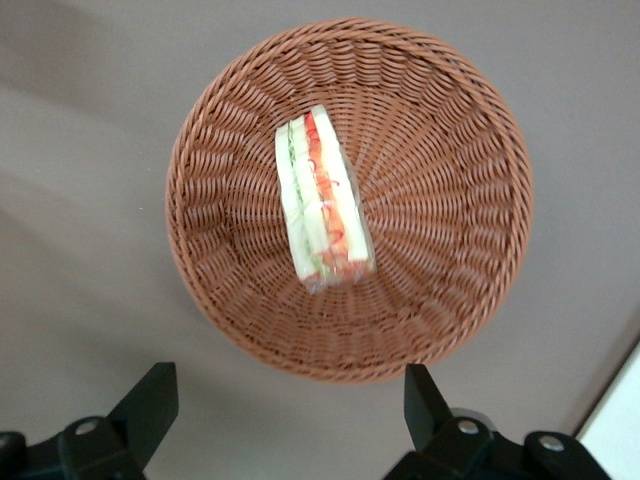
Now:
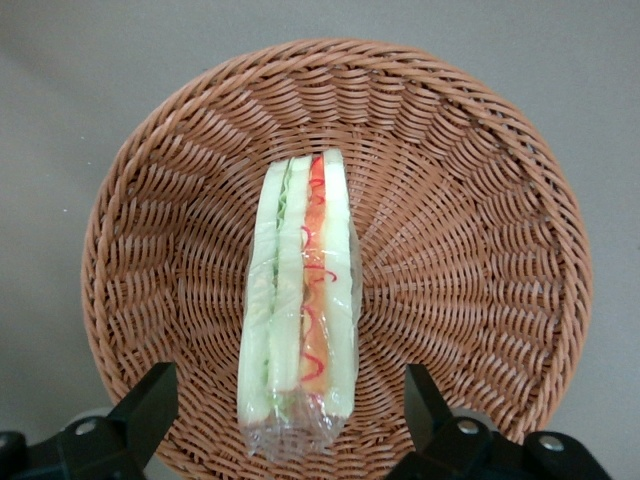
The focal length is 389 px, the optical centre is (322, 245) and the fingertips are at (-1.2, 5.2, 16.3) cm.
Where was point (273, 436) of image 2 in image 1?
[322, 287]
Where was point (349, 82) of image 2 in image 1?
[314, 54]
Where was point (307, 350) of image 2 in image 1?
[330, 228]
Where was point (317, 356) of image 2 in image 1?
[337, 229]
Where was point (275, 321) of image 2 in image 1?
[306, 218]
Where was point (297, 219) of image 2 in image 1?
[304, 156]
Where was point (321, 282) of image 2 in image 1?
[330, 188]
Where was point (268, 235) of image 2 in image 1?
[287, 173]
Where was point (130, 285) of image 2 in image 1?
[202, 242]
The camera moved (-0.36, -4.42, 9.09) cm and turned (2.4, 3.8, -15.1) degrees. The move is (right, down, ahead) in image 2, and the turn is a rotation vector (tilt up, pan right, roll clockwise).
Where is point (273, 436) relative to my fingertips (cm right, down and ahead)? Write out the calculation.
Match in image 1: (322, 287)
Lens distortion: small
Corrected for the turn = (322, 287) rotated by (-2.4, -3.8, 15.1) degrees = (283, 299)
Parallax in y = 299 - 436 = -137 px
Pixels from centre = 299 - 245 = 54 px
Depth = (focal length * move down - pixels from centre * move ahead) / parallax = (389 * (-4.42) - 54 * 9.09) / (-137) = (-1719.38 - 490.86) / (-137) = -2210.24 / (-137) = 16.1 cm
Right of the camera = (x - centre x) * depth / focal length = (273 - 322) * 16.1 / 389 = -2.0 cm
Down from the camera = (y - centre y) * depth / focal length = (436 - 245) * 16.1 / 389 = 7.9 cm
Offset = (right, down, depth) - fingertips = (-2.0, 7.9, 16.1) - (-1.2, 5.2, 16.3) = (-0.8, 2.7, -0.2) cm
If I closed now, would that point be between the fingertips? no
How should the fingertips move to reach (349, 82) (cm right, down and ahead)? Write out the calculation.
Match in image 1: (314, 54)
Lens distortion: small
Corrected for the turn = (314, 54) rotated by (-2.4, -3.8, 15.1) degrees = (336, 75)
Parallax in x = 336 - 349 = -13 px
Pixels from centre = 336 - 322 = 14 px
Depth = (focal length * move right - pixels from centre * move ahead) / parallax = (389 * (-0.36) - 14 * 9.09) / (-13) = (-140.04 - 127.26) / (-13) = -267.3 / (-13) = 20.6 cm
Right of the camera = (x - centre x) * depth / focal length = (349 - 322) * 20.6 / 389 = 1.4 cm
Down from the camera = (y - centre y) * depth / focal length = (82 - 245) * 20.6 / 389 = -8.6 cm
Offset = (right, down, depth) - fingertips = (1.4, -8.6, 20.6) - (-1.2, 5.2, 16.3) = (2.6, -13.8, 4.3) cm
If I closed now, would that point be between the fingertips? no
